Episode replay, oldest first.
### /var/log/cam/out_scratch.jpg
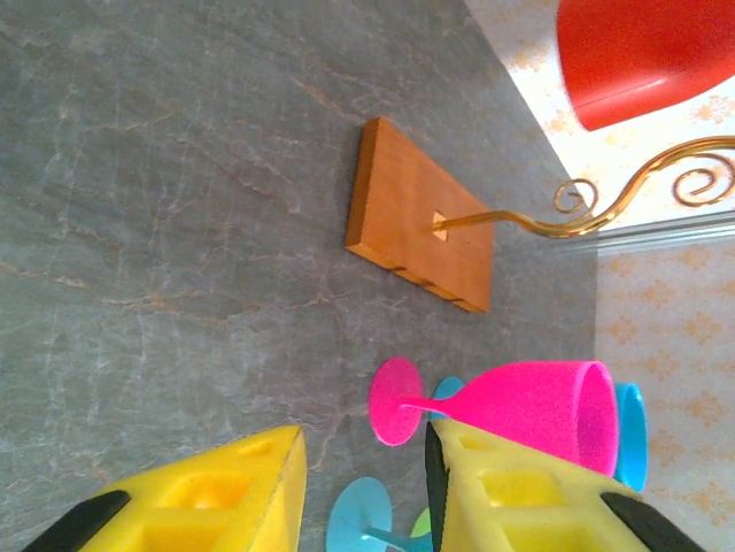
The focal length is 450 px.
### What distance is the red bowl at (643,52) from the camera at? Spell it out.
twenty-three centimetres

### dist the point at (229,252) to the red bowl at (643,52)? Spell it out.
twenty-six centimetres

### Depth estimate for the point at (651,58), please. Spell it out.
twenty-three centimetres

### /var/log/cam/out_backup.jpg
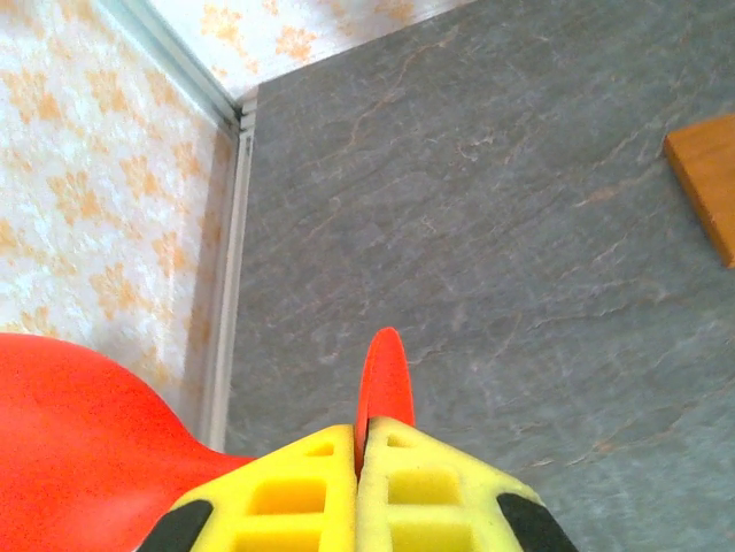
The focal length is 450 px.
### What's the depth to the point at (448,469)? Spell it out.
seven centimetres

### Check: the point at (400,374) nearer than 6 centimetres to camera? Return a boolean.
false

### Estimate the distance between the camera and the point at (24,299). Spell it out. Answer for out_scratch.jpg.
twenty-one centimetres

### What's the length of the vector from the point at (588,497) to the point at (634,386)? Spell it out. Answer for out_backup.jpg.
nine centimetres

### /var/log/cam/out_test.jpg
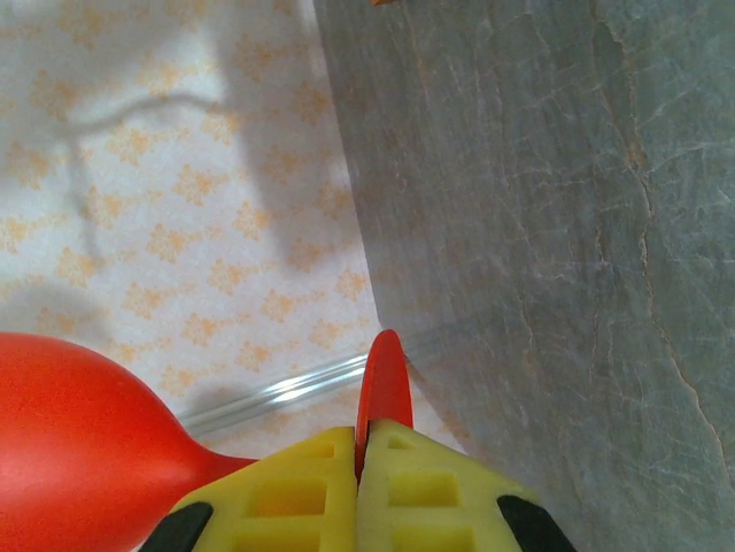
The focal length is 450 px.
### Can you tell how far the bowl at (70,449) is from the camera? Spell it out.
eleven centimetres

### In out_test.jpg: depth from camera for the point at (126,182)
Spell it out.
sixty-one centimetres

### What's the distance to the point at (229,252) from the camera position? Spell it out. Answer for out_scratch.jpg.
twenty-nine centimetres

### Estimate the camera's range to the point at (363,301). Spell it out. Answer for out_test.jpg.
seventy-seven centimetres

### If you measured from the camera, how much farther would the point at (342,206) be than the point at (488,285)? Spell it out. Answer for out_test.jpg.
thirty-five centimetres

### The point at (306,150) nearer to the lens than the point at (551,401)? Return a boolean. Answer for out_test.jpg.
false

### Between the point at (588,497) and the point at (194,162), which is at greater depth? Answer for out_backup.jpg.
the point at (194,162)

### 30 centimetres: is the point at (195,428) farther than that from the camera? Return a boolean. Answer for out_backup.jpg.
true

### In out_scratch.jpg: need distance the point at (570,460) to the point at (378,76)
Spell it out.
thirty-six centimetres

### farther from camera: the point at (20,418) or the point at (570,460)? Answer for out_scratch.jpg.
the point at (570,460)

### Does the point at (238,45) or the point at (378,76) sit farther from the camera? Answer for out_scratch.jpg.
the point at (378,76)

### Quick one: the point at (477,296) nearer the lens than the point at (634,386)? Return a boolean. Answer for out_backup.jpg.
false

